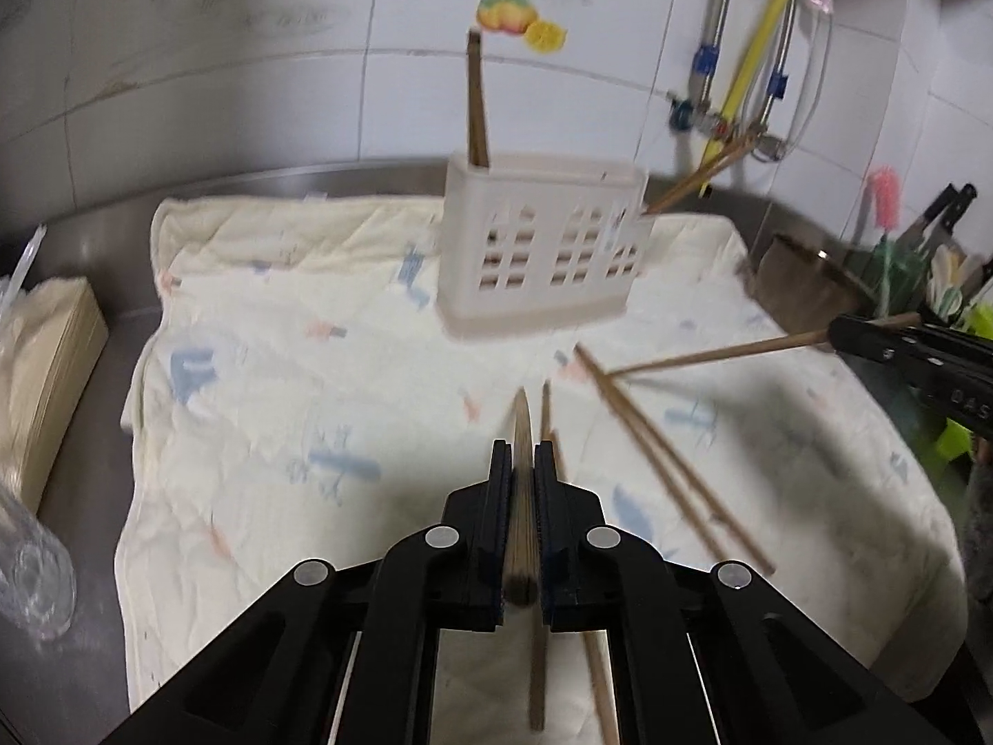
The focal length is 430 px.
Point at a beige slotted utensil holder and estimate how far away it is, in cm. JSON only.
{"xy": [541, 249], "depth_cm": 32.5}
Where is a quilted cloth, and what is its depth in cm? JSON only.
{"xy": [279, 397], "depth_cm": 26.1}
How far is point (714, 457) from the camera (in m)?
0.288
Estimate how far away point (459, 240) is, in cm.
30.2
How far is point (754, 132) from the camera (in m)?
0.491
